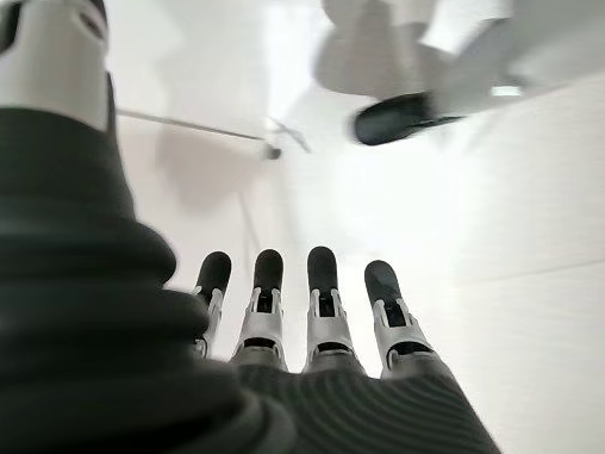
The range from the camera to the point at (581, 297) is 611 millimetres.
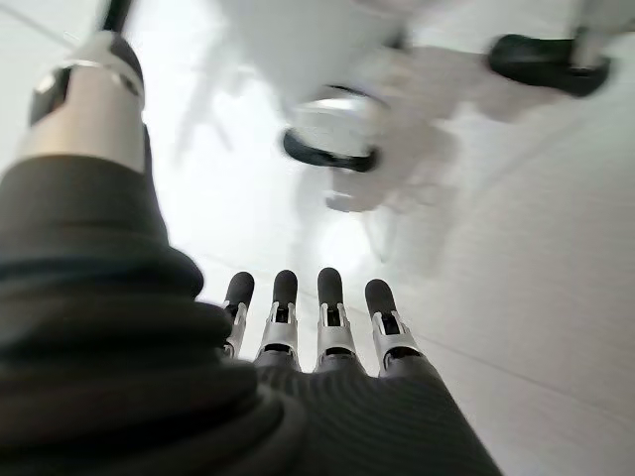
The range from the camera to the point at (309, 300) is 611 millimetres.
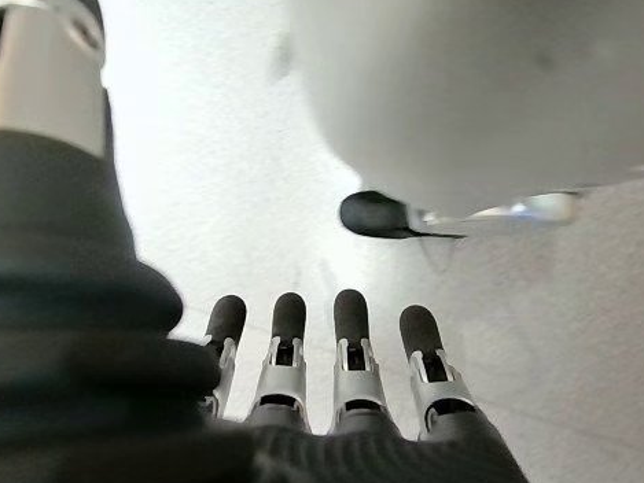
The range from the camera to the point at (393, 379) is 659 millimetres.
